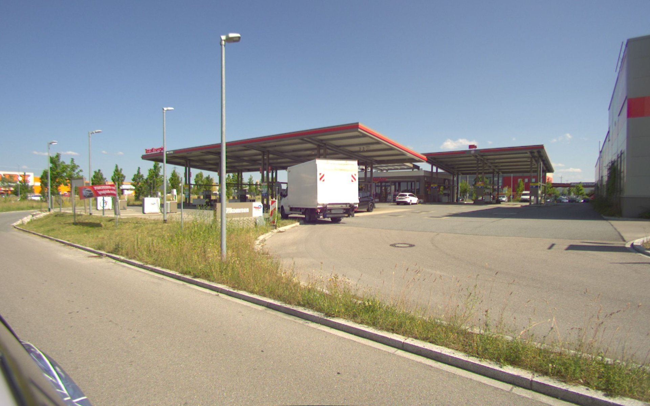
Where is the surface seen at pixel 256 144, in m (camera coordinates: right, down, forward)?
(-5.57, -4.89, 29.45)

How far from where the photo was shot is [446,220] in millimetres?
20097

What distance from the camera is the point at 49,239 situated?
49.8 feet

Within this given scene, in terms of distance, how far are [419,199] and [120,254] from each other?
137 feet

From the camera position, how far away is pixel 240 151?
34695mm

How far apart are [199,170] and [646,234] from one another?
155ft

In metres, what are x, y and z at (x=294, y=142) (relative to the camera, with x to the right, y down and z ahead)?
(-2.19, -5.01, 29.42)

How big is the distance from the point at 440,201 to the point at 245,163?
98.3 feet

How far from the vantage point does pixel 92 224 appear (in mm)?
17812

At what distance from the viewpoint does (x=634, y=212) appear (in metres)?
17.6

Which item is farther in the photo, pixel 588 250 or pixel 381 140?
pixel 381 140

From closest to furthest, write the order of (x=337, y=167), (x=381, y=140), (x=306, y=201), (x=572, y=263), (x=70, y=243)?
1. (x=572, y=263)
2. (x=70, y=243)
3. (x=337, y=167)
4. (x=306, y=201)
5. (x=381, y=140)

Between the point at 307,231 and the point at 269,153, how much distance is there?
64.3ft

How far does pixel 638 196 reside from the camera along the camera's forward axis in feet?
57.3

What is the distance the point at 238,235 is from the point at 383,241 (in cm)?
484

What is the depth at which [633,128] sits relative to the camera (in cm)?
1762

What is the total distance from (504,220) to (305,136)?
14.6m

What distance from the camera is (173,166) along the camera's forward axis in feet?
150

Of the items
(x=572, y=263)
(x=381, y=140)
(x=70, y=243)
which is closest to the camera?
(x=572, y=263)

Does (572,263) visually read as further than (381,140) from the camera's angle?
No

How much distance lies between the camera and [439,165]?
50513 mm

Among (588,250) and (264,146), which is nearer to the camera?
(588,250)

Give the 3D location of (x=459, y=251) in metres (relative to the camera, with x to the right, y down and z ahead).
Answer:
(3.94, 1.37, 9.55)
